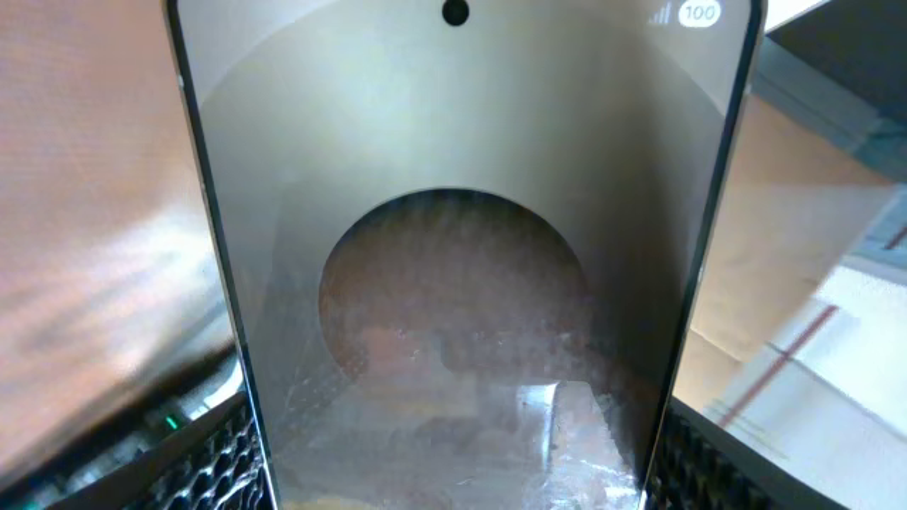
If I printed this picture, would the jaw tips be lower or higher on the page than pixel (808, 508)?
Higher
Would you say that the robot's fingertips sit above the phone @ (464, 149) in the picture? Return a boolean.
False
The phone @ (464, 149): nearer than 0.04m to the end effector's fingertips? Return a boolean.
False
